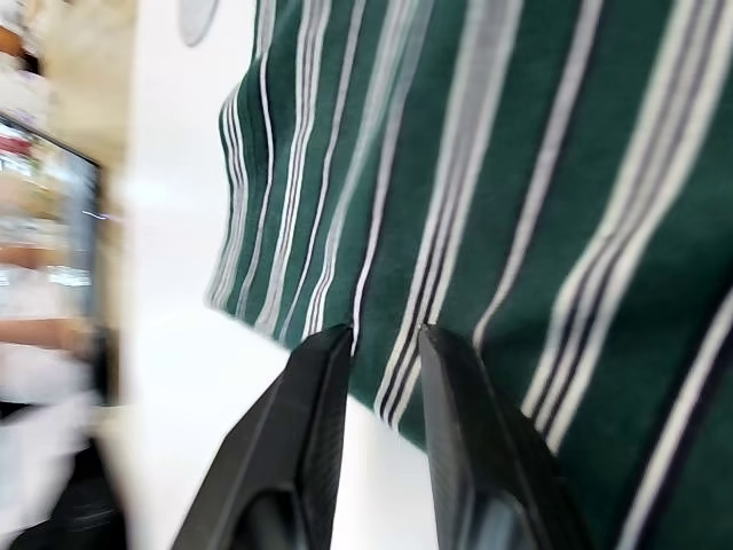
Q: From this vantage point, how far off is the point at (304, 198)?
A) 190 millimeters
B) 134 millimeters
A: B) 134 millimeters
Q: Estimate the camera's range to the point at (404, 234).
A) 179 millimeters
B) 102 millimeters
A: B) 102 millimeters
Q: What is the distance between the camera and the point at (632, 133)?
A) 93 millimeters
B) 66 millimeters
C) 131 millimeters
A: B) 66 millimeters
